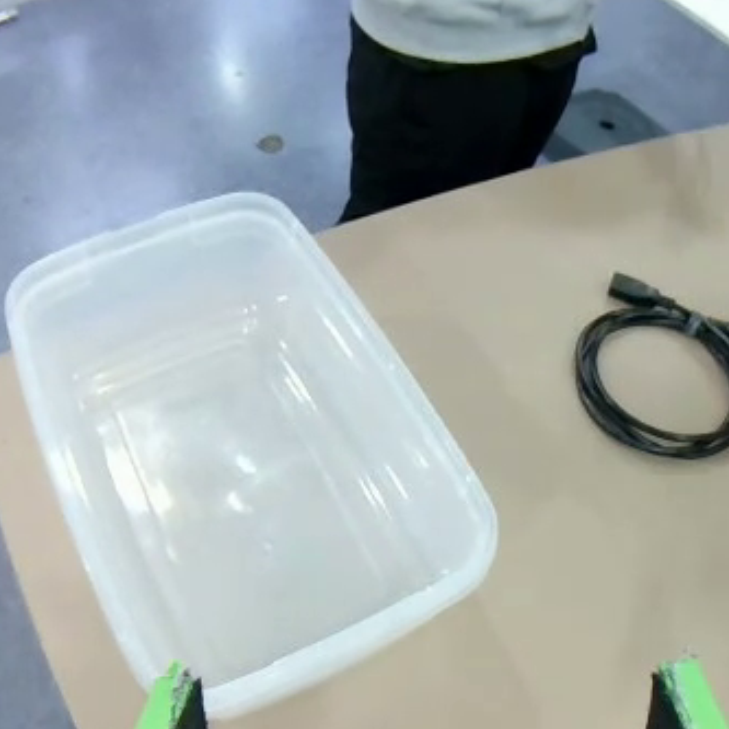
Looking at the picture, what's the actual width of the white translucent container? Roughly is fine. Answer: About 8 inches
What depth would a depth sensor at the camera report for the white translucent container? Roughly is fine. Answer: About 21 inches
